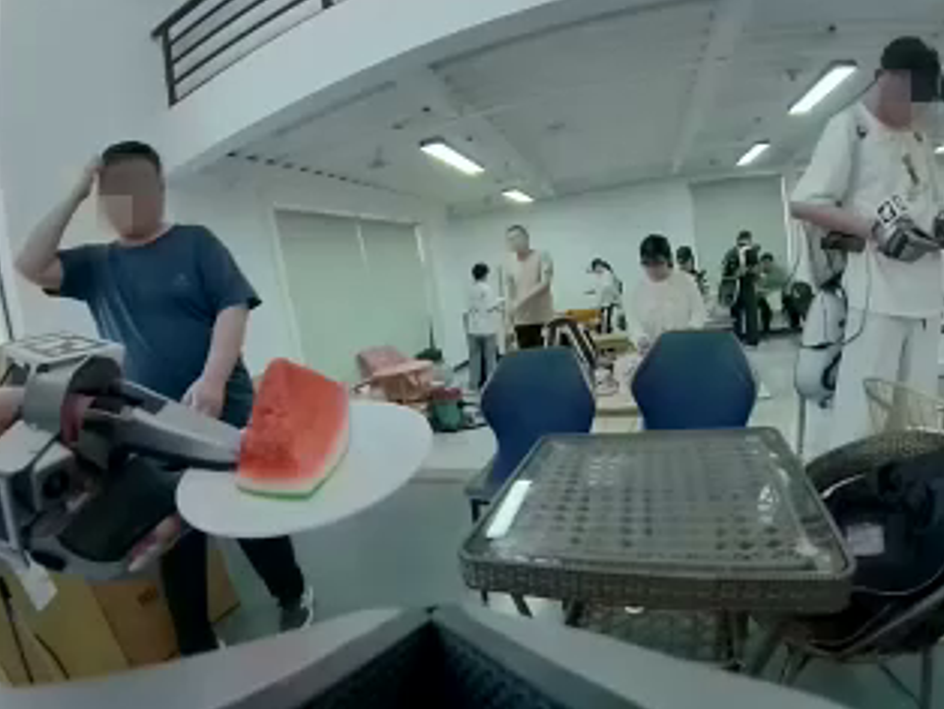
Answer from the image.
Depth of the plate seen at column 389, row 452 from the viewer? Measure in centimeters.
26.6 cm
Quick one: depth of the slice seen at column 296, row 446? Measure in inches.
10.0 in
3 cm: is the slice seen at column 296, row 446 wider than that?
yep
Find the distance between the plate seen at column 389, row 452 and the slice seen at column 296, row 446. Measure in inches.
2.1 in
